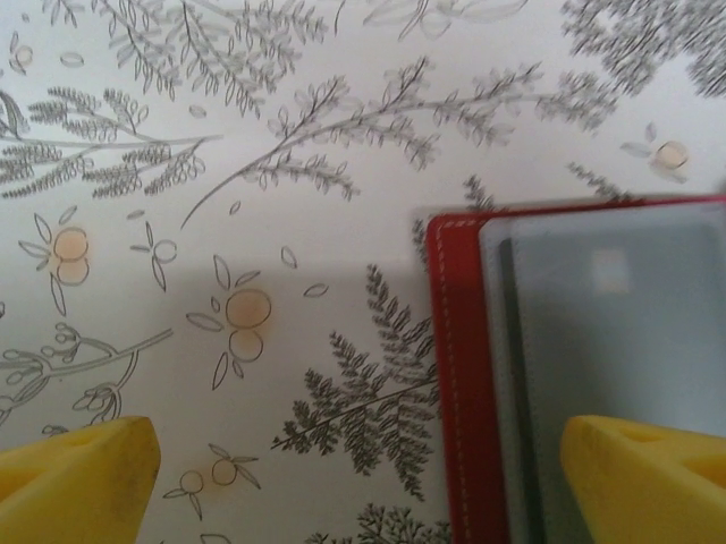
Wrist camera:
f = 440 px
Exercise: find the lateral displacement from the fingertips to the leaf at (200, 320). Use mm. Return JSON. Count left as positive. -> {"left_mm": 49}
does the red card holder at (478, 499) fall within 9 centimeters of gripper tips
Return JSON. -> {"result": true}
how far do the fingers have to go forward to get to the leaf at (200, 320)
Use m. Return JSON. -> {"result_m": 0.036}
